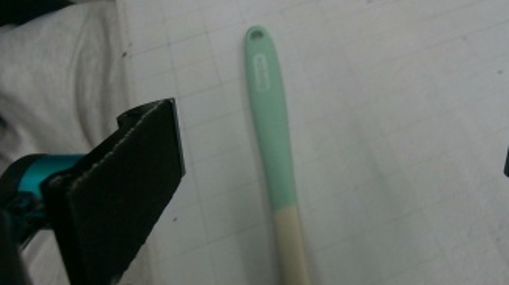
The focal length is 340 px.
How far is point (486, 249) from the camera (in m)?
0.148
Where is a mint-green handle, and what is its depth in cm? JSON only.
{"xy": [263, 83], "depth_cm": 19.1}
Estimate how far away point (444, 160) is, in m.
0.167
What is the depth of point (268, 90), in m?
0.189
